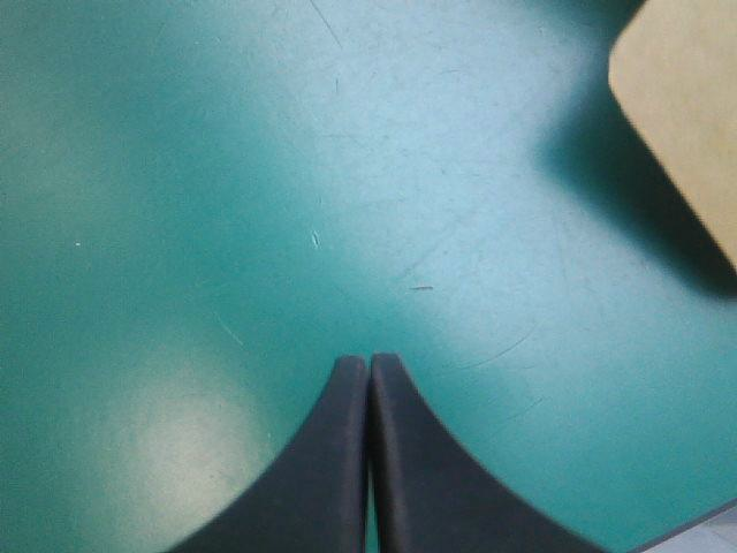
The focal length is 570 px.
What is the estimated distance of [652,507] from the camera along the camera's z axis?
0.730 feet

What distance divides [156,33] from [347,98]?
9.3cm

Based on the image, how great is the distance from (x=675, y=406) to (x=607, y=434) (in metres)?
0.03

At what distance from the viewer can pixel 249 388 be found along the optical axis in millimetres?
239

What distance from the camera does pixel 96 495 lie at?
237 mm

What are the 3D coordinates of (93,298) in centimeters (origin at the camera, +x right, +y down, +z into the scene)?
(-11.6, 2.2, 24.8)

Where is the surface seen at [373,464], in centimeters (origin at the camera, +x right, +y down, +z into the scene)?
(0.2, 3.8, 10.0)

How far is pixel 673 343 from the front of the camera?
0.23 metres

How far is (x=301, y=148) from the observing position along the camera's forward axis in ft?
0.82

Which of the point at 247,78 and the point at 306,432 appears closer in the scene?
the point at 306,432

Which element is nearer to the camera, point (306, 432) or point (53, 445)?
point (306, 432)

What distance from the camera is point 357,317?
9.43 inches

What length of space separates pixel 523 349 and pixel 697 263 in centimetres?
7.8

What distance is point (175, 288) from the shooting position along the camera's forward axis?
24.6cm

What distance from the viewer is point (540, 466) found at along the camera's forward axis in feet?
0.75

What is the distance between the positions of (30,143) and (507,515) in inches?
10.50

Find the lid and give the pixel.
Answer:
(685,110)
